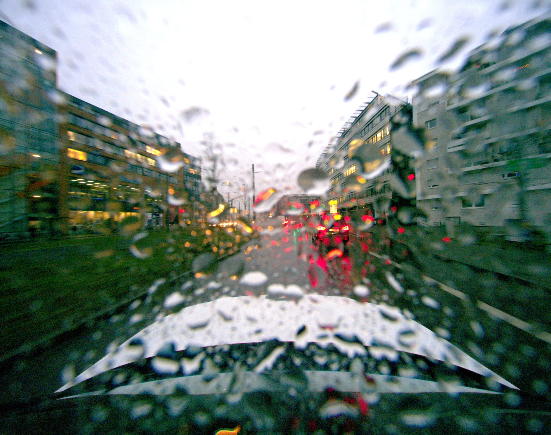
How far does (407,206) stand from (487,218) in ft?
52.2

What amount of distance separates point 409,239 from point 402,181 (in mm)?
26645

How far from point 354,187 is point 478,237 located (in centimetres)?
4291

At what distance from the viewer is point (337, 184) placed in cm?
5495

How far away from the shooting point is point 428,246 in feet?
32.9

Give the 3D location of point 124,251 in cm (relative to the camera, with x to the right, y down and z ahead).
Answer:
(-815, 182, 1087)

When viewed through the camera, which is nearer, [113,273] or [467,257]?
[113,273]

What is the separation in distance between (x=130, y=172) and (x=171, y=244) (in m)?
46.2

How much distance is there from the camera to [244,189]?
70.6 feet

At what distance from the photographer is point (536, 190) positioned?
2169 cm

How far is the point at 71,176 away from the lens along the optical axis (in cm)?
3736

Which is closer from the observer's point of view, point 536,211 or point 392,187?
point 536,211

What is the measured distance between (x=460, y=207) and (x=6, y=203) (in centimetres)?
6197

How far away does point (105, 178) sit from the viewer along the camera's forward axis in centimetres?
4282

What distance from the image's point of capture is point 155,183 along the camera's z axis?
55513 millimetres

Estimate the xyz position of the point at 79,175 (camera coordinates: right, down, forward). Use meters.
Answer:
(-37.25, -7.52, 38.44)

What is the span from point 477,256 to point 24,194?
1922 inches

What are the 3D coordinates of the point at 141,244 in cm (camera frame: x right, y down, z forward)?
(-841, 170, 1259)

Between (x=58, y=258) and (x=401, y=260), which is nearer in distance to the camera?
(x=401, y=260)

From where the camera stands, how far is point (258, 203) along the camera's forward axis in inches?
1318

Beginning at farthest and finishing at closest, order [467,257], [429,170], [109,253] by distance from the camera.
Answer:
[429,170]
[109,253]
[467,257]

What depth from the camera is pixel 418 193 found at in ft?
99.4

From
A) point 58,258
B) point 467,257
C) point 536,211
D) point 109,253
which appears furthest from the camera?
point 536,211
